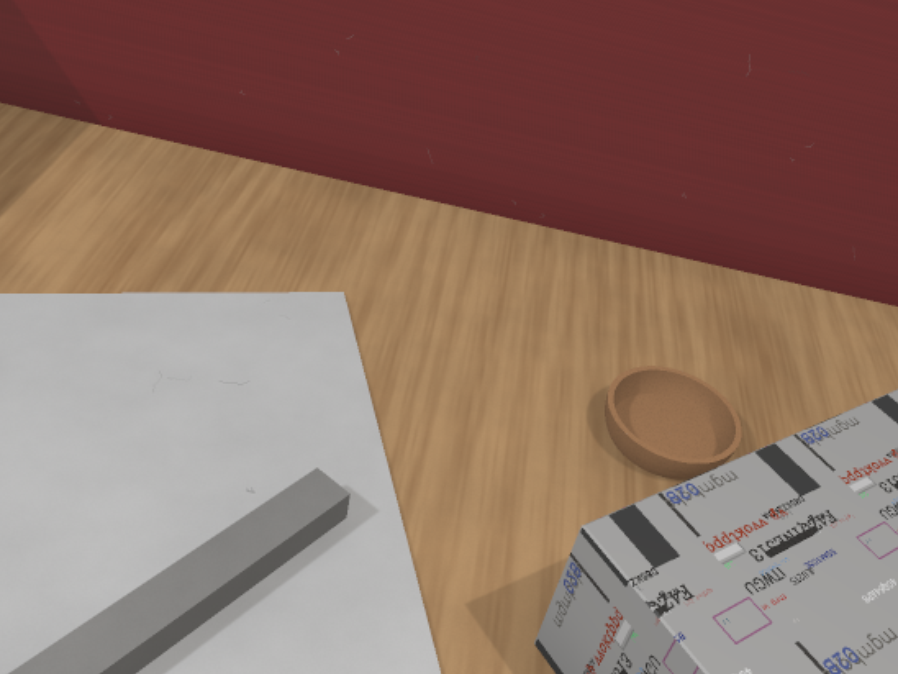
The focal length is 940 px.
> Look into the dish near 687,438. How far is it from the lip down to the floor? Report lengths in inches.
Approx. 0.6in
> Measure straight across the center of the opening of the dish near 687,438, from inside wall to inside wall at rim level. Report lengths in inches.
Approx. 2.6in
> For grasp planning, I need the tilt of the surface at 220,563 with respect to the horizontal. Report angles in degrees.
Approx. 0 degrees
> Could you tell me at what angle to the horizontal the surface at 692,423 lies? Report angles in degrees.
Approx. 0 degrees
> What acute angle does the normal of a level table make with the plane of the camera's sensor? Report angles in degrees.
Approx. 38 degrees
